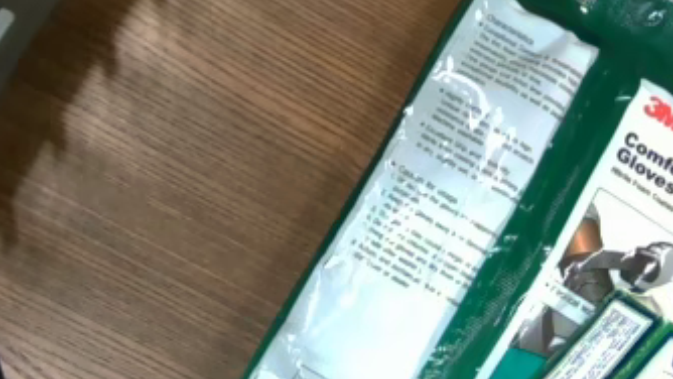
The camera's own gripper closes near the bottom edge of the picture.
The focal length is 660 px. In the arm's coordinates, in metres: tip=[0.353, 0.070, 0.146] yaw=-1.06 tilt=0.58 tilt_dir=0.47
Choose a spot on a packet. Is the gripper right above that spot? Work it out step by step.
Packet: pixel (414, 301)
Where the gripper would land: (328, 274)
Error right in the image ≈ 0.030 m
Error up in the image ≈ -0.009 m
Image right, in the arm's axes = (cos(yaw), sin(yaw)) = (cos(-1.06), sin(-1.06)) = (0.489, -0.872)
Image up, in the arm's axes = (-sin(yaw), cos(yaw)) = (0.872, 0.489)
Move = error right · image right + error up · image up = 0.030 · (0.489, -0.872) + (-0.009) · (0.872, 0.489) = (0.007, -0.031) m
Goal = tip + move = (0.353, 0.070) + (0.007, -0.031) = (0.360, 0.039) m
Length of the move = √(0.007² + (-0.031)²) = 0.032 m
Lined up (within 0.02 m)? 0.032 ≥ 0.02, so no
